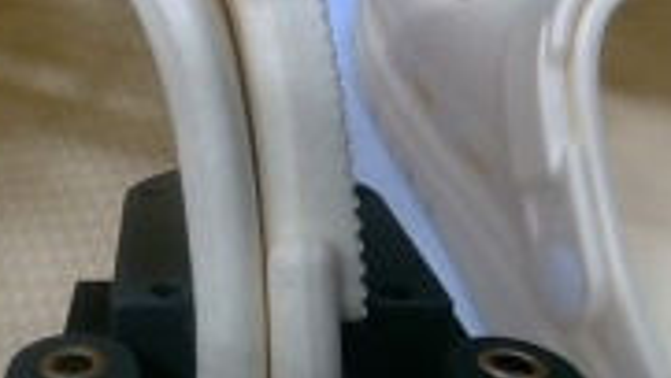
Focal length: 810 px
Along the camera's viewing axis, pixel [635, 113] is 27 cm out.
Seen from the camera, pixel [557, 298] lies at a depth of 20 cm.
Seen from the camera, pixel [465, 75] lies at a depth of 24 cm.
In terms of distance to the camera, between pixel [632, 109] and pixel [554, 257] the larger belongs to pixel [632, 109].
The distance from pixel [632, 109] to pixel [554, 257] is 10 cm.
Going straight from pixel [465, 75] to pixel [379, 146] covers 6 cm.
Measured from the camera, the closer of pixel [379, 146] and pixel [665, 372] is pixel [665, 372].
